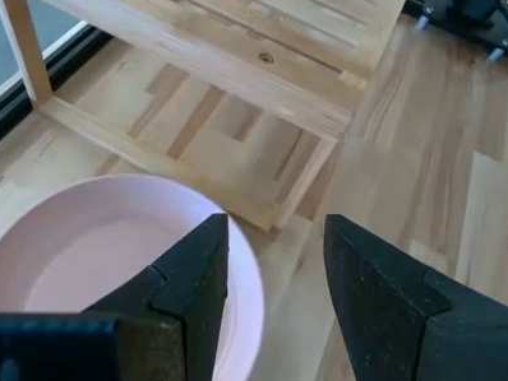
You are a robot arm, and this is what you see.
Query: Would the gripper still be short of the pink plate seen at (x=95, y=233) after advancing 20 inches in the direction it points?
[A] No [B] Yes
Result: A
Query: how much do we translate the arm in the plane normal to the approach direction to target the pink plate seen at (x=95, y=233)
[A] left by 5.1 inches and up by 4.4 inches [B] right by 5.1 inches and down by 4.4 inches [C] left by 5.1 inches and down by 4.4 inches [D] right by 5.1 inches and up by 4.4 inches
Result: C
